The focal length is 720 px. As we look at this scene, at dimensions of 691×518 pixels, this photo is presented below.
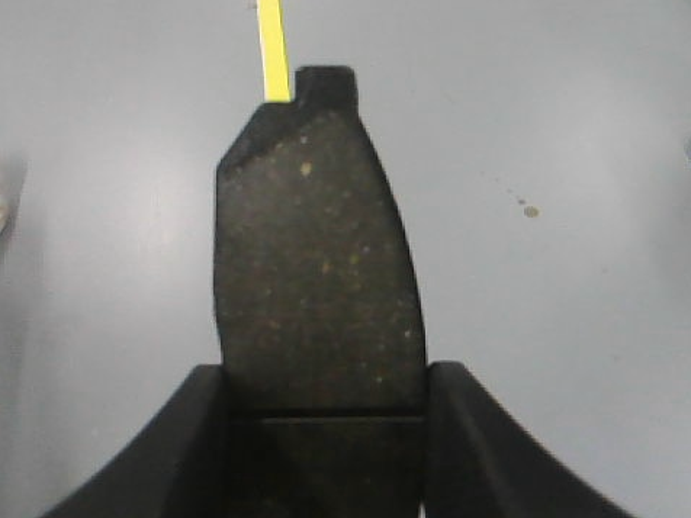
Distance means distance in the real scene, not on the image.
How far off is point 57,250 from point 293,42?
0.755 m

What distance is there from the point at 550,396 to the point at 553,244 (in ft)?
0.992

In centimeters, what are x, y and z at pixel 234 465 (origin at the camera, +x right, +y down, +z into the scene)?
(-2.3, 4.2, 14.9)

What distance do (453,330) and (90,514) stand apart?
1.165 m

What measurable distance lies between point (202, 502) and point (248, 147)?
5.8cm

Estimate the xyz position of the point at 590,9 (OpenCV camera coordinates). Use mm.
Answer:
(584, -598, 1709)

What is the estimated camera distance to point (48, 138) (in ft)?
5.095

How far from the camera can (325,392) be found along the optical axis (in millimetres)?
113

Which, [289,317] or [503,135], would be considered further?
[503,135]

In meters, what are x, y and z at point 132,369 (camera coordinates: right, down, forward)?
(-0.356, 0.184, 1.195)

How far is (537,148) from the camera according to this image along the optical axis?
1.451m

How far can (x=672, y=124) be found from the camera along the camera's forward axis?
57.65 inches

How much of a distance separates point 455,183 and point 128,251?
2.120 feet

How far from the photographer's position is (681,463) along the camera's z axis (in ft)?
3.473

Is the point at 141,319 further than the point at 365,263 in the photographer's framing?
Yes

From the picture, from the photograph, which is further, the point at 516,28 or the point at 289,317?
the point at 516,28

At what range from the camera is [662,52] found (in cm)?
159.8

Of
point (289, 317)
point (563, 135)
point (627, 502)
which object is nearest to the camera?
point (289, 317)

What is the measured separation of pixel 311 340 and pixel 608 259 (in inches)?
49.42

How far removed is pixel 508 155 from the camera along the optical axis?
1.442 meters

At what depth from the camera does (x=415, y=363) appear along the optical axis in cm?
11.3

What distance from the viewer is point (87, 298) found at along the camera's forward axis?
128.9cm

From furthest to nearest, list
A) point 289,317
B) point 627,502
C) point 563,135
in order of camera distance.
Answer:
point 563,135 → point 627,502 → point 289,317
